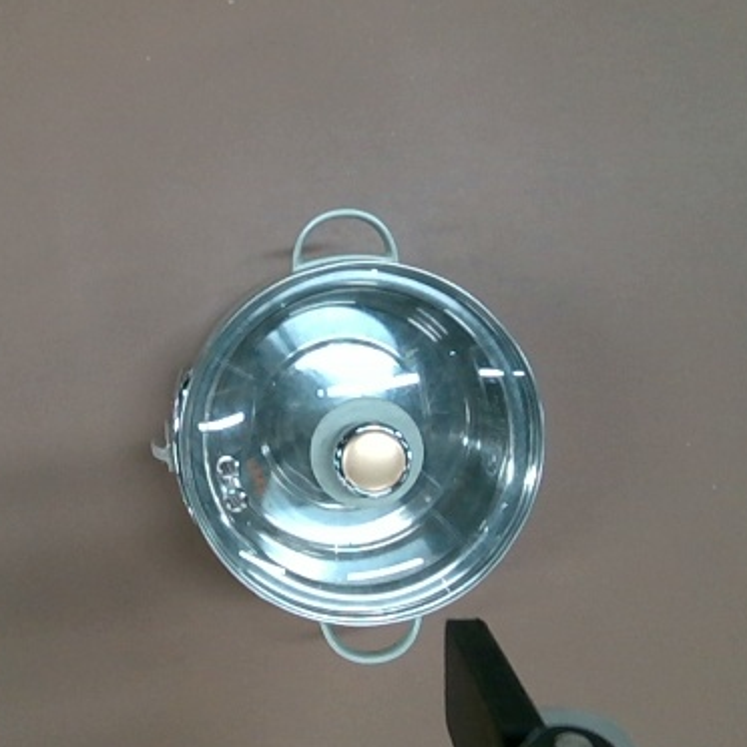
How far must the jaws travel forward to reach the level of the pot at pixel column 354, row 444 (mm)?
292 millimeters
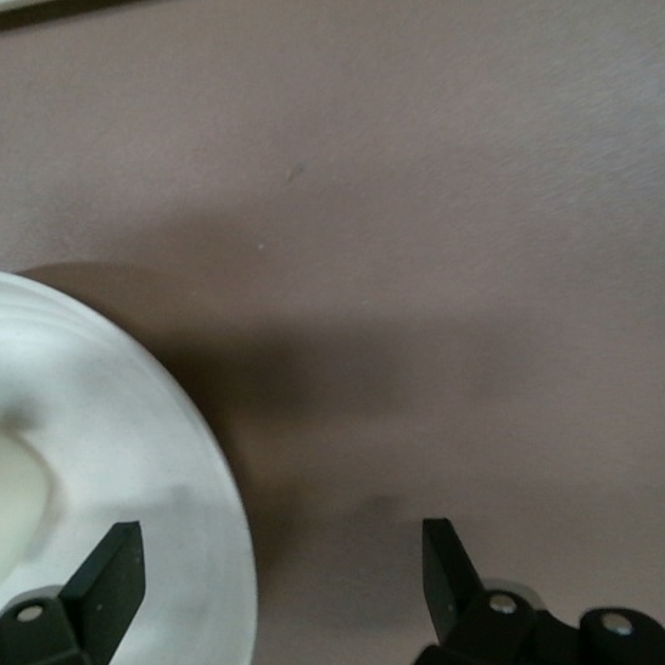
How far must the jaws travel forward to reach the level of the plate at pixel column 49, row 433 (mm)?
32 millimeters
